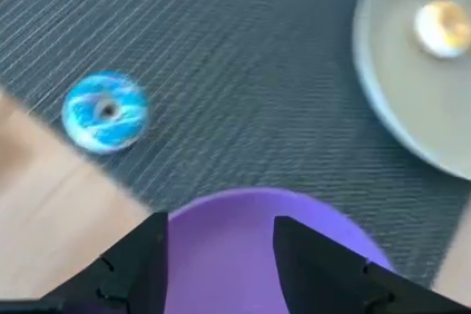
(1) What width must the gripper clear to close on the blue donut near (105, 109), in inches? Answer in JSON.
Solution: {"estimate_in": 2.1}
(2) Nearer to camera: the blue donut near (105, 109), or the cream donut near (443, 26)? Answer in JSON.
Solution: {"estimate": "blue donut"}
